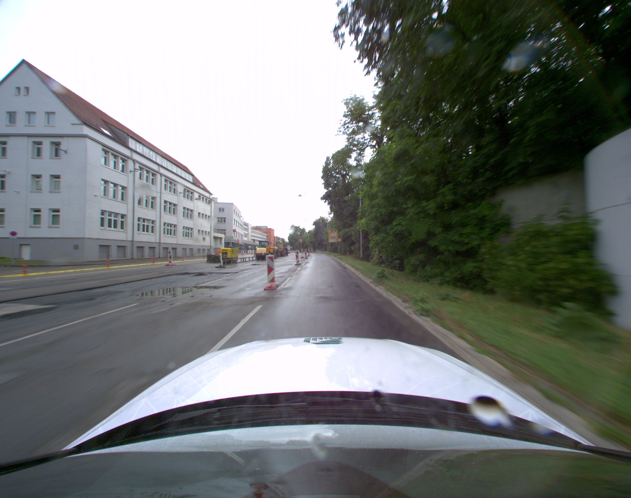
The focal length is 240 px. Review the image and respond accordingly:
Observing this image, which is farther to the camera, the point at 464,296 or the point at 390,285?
the point at 390,285

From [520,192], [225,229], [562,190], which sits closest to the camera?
[562,190]

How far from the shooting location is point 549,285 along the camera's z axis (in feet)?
19.5

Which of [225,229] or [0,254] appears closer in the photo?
[0,254]

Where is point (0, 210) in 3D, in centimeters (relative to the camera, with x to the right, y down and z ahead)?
(-3557, -412, 2629)

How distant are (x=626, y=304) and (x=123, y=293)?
1349 cm

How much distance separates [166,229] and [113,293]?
3781 centimetres

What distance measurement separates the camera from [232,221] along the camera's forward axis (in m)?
78.3

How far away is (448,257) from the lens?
9.94 m

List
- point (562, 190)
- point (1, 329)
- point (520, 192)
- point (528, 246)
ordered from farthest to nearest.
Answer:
point (520, 192) > point (562, 190) > point (528, 246) > point (1, 329)

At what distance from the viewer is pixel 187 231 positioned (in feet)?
155

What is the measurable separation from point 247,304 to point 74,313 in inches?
157

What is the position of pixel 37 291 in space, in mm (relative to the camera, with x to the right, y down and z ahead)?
(-9783, 1493, 8182)

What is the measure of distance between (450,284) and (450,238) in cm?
189

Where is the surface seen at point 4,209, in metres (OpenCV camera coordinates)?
(-35.13, -4.22, 26.26)

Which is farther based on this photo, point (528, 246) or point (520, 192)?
point (520, 192)

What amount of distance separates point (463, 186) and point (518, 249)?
168 inches

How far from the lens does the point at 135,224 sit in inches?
1322

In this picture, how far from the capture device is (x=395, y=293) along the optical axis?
6819 millimetres

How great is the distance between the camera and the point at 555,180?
24.2 feet

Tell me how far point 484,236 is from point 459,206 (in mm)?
3434

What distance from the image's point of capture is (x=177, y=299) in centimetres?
698

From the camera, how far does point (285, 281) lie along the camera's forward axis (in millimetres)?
9765
